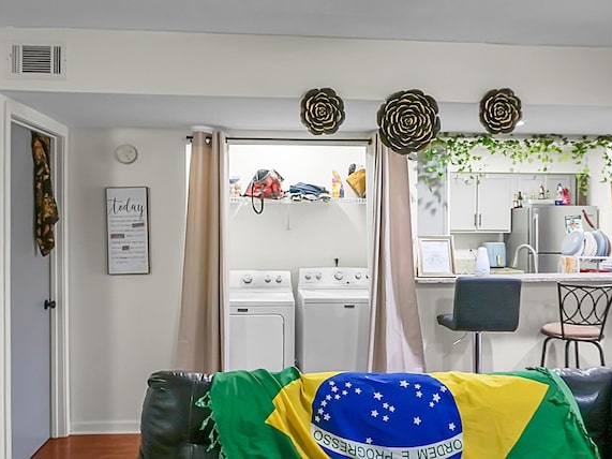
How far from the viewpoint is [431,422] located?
180 centimetres

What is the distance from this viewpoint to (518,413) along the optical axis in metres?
1.84

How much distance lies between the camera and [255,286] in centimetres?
485

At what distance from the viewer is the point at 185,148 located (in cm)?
388

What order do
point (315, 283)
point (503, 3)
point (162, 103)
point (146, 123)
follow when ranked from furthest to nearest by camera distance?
1. point (315, 283)
2. point (146, 123)
3. point (162, 103)
4. point (503, 3)

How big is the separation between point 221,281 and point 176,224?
0.52 metres

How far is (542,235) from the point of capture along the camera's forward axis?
624cm

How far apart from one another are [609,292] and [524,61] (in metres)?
1.95

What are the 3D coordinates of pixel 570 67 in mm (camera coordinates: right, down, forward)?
(1498, -919, 3167)

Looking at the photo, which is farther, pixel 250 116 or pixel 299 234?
pixel 299 234

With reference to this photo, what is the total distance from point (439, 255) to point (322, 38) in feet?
6.07

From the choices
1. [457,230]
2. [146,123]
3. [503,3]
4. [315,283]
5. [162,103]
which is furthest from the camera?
[457,230]

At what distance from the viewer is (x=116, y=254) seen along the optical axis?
3839 mm

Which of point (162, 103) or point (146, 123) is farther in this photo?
point (146, 123)

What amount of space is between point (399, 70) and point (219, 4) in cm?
105

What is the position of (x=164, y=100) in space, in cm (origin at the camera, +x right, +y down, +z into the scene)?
(-77, -70, 304)

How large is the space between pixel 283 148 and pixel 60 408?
2768mm

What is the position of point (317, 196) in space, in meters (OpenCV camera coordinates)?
(0.10, -0.28, 4.88)

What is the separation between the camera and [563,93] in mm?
3169

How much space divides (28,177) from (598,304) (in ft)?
13.2

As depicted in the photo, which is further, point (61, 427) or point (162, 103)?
point (61, 427)

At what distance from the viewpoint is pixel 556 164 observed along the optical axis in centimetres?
655

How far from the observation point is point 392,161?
3.79m
